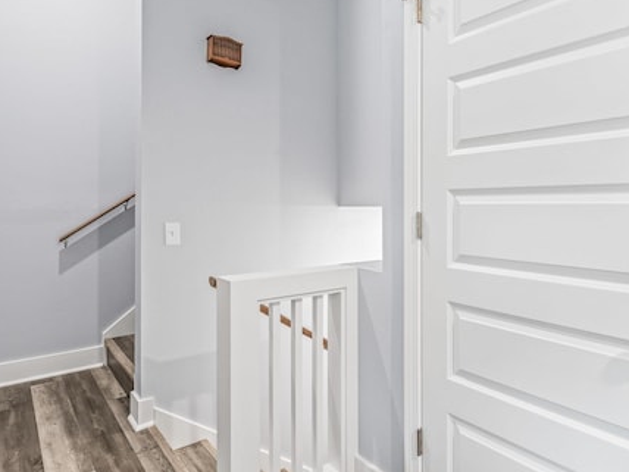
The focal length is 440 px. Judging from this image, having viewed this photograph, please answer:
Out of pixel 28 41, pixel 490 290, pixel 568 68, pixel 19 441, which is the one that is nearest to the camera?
pixel 568 68

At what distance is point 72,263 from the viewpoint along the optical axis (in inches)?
123

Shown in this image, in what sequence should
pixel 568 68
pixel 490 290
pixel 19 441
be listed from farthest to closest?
pixel 19 441 → pixel 490 290 → pixel 568 68

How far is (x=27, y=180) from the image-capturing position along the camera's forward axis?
9.57ft

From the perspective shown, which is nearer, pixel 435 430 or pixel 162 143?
pixel 435 430

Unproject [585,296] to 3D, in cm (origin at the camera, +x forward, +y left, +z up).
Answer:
(115, -70, -15)

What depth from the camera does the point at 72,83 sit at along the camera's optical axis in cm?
305

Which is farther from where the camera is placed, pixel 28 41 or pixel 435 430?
pixel 28 41

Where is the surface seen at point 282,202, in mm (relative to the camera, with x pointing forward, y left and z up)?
(2734, 202, 216)

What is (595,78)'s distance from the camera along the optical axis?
3.63 ft

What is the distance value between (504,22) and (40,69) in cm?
300

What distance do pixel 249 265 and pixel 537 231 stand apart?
1.72 meters

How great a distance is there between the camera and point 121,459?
6.82 ft

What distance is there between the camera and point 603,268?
1.12 metres

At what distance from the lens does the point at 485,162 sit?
1.37 m

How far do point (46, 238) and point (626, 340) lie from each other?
10.7 feet

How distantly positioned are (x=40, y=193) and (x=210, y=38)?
1.67 metres

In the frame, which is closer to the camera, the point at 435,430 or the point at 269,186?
the point at 435,430

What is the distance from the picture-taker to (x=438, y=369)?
1.55 metres

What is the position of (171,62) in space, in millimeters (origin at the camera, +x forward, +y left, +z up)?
(2313, 778, 942)

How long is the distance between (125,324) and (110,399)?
0.76 metres

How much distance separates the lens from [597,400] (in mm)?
1140

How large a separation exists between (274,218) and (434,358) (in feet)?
4.69
